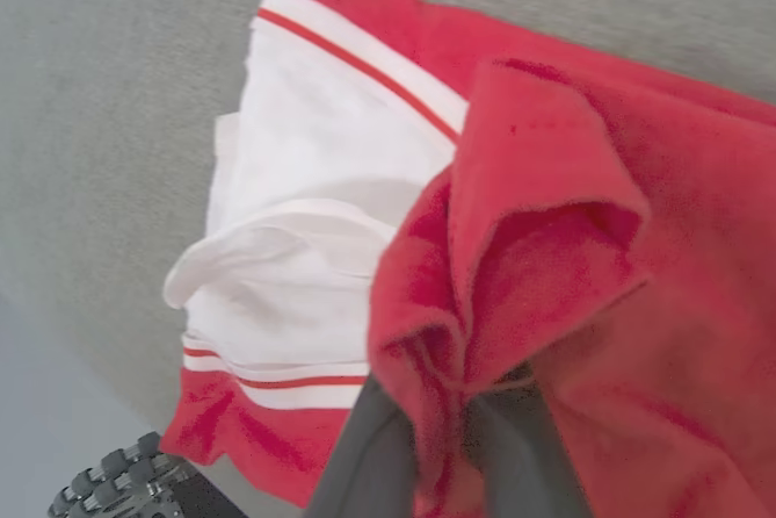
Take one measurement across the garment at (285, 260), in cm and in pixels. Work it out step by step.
Real size ≈ 16.9 cm
Endpoints: (208, 461), (371, 39)
Apparent size = √((371 - 208)² + (461 - 39)²) = 452 px
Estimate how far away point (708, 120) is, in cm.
14.5
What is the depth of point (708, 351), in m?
0.138
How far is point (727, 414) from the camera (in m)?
0.139
